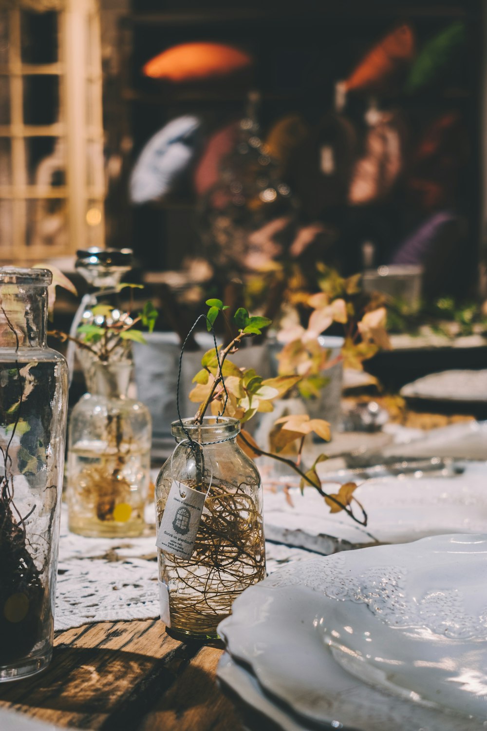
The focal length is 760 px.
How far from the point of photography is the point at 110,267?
87cm

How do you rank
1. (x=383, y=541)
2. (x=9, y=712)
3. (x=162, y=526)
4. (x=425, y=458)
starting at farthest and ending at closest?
(x=425, y=458)
(x=383, y=541)
(x=162, y=526)
(x=9, y=712)

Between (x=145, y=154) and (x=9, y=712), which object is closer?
(x=9, y=712)

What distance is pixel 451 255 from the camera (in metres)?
3.18

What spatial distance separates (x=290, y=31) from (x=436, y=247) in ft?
4.27

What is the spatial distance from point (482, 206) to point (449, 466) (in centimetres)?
287

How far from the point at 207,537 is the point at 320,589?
9 cm

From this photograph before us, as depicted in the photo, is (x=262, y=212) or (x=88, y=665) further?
(x=262, y=212)

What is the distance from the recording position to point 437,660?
0.49 metres

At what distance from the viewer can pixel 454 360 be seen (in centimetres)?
210

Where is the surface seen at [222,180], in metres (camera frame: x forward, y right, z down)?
(3.25, -0.09, -0.79)

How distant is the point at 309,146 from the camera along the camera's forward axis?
11.2 feet

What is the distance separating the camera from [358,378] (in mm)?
1665

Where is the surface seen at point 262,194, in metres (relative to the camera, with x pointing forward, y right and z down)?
(3.25, 0.08, -0.73)

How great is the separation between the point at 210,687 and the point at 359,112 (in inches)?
140

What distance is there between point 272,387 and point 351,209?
3.16 metres

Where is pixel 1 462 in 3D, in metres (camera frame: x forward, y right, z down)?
(0.50, -0.16, 0.06)

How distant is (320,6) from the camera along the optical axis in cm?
350

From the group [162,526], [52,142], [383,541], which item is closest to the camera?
[162,526]

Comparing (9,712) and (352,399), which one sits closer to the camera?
(9,712)

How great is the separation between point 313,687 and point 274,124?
131 inches

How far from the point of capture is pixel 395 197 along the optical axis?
3588 mm

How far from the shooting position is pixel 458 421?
1521 millimetres
